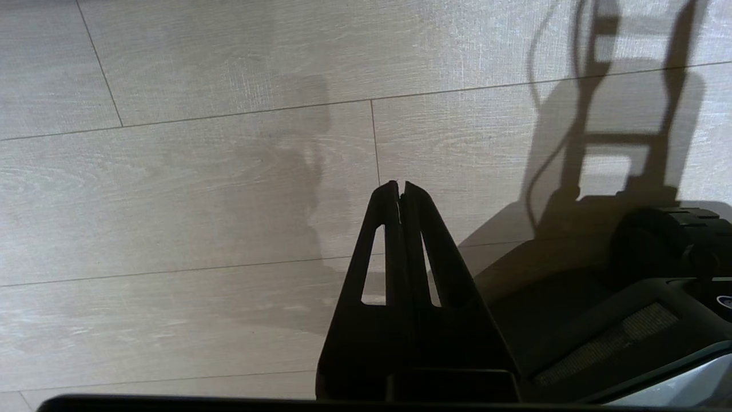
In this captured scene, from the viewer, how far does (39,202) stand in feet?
1.533

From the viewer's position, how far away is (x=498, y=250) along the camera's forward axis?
0.489 metres

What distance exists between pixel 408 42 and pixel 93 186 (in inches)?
16.38

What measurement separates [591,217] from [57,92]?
648 millimetres

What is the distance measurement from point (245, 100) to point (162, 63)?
0.094m

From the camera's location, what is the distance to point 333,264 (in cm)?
50.0

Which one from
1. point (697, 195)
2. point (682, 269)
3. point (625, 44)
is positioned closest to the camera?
point (682, 269)

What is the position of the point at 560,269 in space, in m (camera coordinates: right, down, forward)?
(0.259, 0.081, 0.498)

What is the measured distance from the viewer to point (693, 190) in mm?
451

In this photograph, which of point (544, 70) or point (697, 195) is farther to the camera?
point (697, 195)

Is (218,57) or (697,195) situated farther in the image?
(697,195)

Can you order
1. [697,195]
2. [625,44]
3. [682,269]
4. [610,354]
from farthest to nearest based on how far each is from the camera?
1. [697,195]
2. [625,44]
3. [682,269]
4. [610,354]

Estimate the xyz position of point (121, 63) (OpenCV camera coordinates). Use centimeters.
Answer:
(-26.6, -15.8, 39.8)

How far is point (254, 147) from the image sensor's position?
0.435 meters

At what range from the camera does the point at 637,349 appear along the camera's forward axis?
270 millimetres

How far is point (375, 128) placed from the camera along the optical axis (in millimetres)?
424

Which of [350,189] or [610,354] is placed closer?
[610,354]

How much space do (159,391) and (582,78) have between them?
75.0cm

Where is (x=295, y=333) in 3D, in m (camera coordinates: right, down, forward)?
(-0.106, 0.181, 0.546)

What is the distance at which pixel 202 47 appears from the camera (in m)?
0.391

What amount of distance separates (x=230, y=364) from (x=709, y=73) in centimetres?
71.6

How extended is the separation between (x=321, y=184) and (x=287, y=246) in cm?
9.9

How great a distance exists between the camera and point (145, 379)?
23.16 inches
